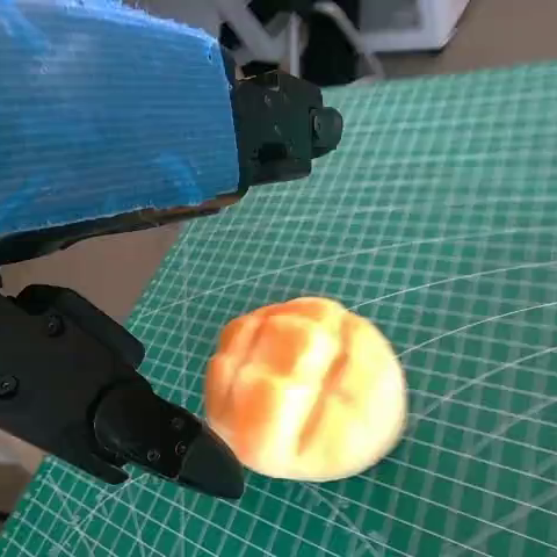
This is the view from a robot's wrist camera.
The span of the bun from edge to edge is 7 centimetres.
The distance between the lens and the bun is 16 centimetres.
